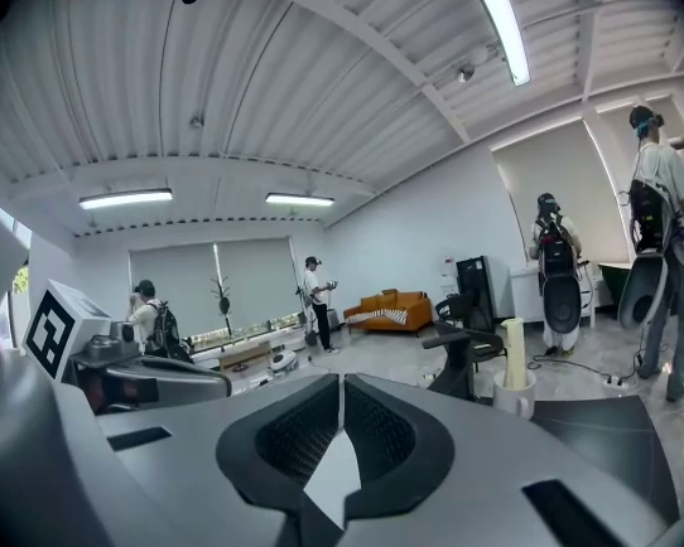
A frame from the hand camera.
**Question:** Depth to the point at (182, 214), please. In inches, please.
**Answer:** 111.8 in

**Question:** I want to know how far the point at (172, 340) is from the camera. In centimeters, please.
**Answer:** 177.3 cm

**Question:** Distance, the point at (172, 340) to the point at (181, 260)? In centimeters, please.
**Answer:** 207.4 cm

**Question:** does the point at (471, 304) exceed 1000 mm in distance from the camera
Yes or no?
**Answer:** Yes

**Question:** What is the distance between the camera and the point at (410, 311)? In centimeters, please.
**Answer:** 286.4 cm

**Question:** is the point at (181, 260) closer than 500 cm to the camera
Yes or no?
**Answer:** Yes

